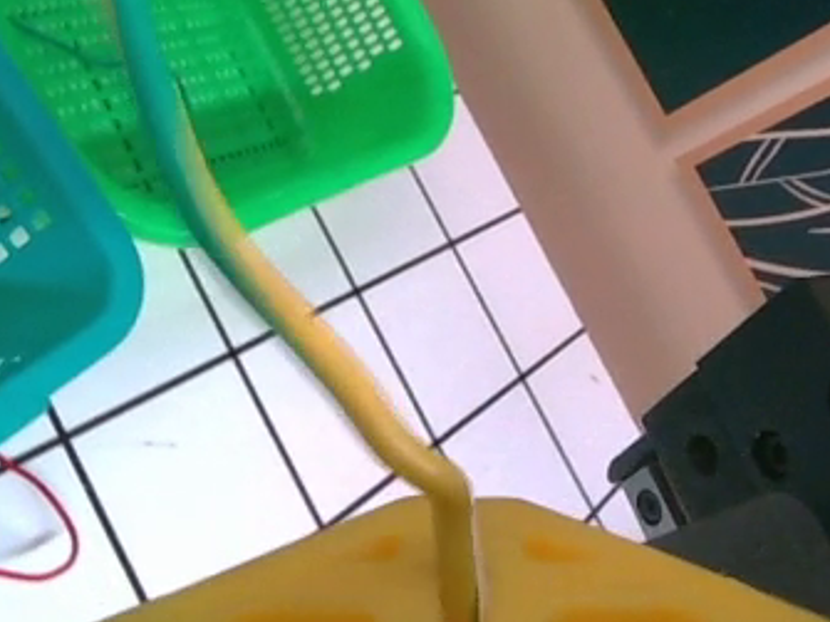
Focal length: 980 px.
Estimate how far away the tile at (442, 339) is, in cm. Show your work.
True size ≈ 9.4 cm
Edge pixels: (407, 273), (477, 406)
Apparent size = √((477 − 407)² + (406 − 273)²) = 150 px
Depth = focal length × true size ÷ apparent size = 980 × 9.4 ÷ 150 = 61.4 cm
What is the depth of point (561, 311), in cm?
71.6
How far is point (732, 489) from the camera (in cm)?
14.1
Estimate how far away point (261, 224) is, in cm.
42.3
